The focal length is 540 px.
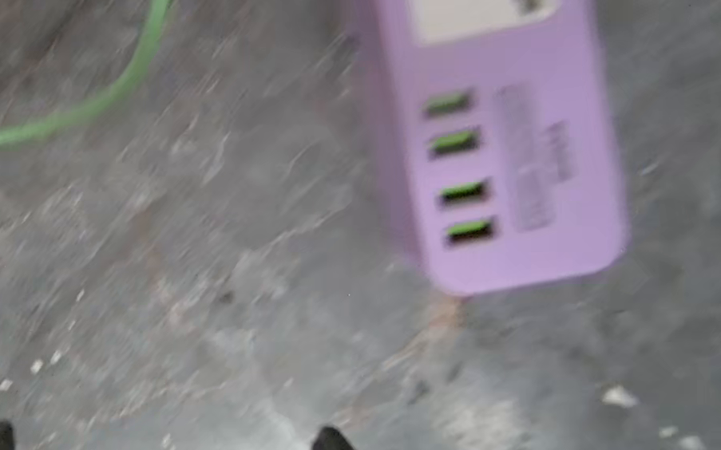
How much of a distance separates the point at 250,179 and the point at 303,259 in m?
0.030

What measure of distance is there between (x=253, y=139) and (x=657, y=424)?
0.148m

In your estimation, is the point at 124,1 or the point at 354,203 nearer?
the point at 124,1

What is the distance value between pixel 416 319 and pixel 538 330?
37 millimetres

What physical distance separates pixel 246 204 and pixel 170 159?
0.028 meters

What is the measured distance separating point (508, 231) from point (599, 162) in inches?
1.08

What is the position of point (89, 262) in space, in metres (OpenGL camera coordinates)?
(-0.088, -0.014, -0.164)

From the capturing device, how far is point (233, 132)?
0.168 metres

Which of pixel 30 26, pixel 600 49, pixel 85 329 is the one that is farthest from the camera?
pixel 600 49

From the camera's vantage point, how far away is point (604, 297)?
0.671 feet

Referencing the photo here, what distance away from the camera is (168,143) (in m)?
0.163

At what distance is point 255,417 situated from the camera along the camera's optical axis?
0.187 meters

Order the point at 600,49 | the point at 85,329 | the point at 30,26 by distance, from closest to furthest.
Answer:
the point at 30,26 < the point at 85,329 < the point at 600,49

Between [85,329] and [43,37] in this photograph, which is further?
[85,329]

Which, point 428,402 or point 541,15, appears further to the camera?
point 428,402

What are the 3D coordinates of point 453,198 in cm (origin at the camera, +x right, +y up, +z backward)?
(2.2, 0.8, -16.1)

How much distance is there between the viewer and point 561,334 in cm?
20.4

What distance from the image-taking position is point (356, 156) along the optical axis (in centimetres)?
17.9

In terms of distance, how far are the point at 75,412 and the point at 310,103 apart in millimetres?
126

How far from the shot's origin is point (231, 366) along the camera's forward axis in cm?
18.2

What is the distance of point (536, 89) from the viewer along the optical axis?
15.8cm

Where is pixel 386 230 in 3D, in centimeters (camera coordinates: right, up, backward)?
(0.6, -0.1, -18.5)

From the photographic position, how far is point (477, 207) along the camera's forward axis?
0.526 feet
